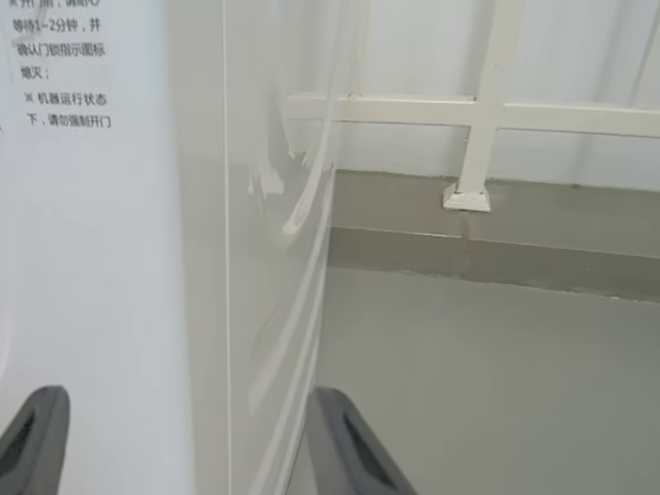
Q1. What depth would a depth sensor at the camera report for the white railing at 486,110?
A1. roughly 116.4cm

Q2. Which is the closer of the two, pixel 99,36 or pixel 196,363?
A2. pixel 99,36

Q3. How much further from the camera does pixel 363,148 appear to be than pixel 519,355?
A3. roughly 37.2cm

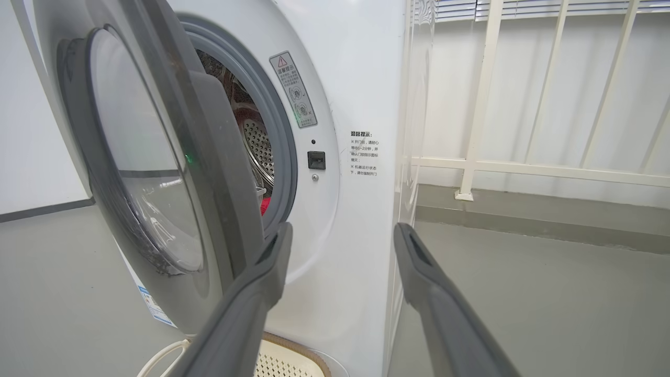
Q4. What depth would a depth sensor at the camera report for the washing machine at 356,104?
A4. roughly 25.8cm

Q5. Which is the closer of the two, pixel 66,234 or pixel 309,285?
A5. pixel 309,285

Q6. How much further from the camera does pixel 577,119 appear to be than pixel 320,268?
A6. roughly 65.6cm

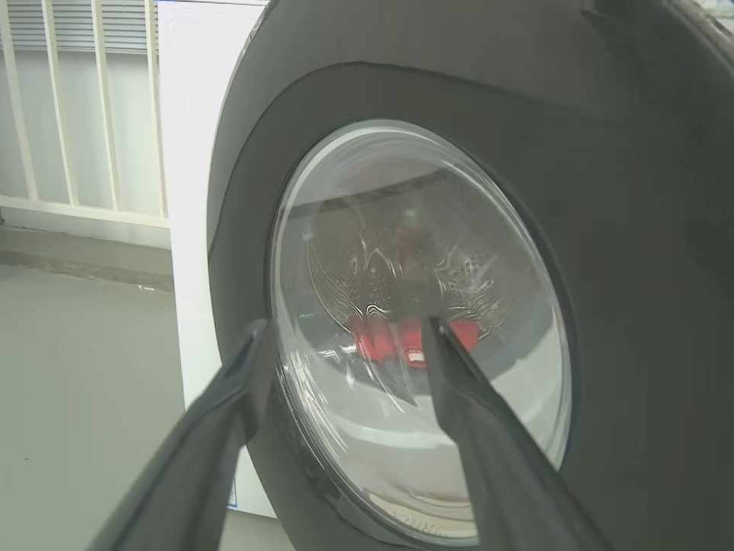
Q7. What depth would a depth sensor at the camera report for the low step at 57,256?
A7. roughly 134.5cm

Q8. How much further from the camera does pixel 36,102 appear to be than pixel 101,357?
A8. roughly 22.9cm

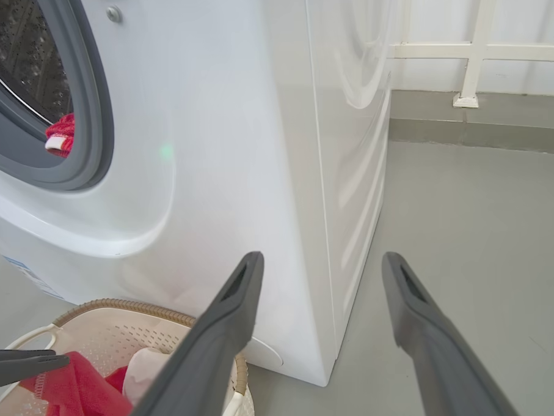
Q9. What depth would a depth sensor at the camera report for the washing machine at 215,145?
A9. roughly 19.4cm

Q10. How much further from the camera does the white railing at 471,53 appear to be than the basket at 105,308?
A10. roughly 44.7cm

